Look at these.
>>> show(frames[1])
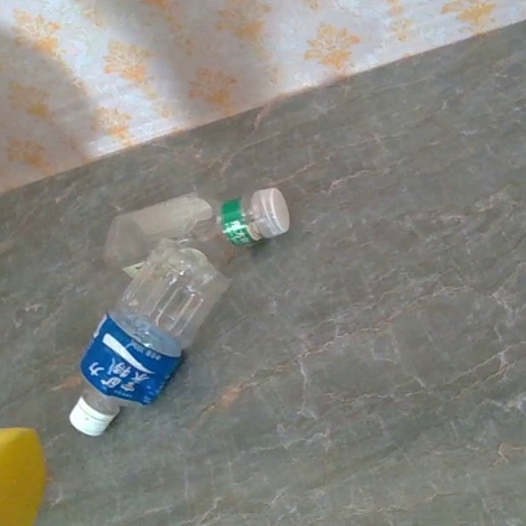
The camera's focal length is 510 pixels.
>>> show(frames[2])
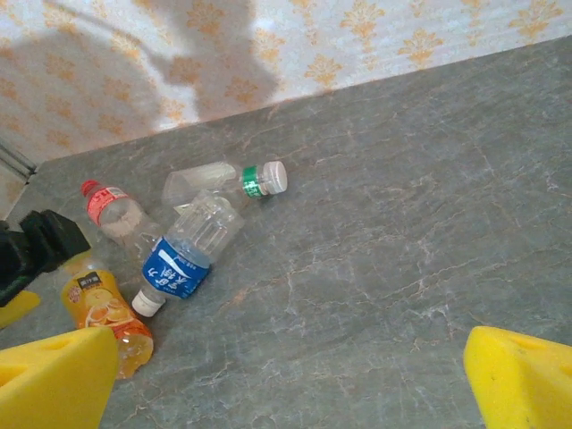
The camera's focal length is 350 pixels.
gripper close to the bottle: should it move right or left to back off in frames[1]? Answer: right
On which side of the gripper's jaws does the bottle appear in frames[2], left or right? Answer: left
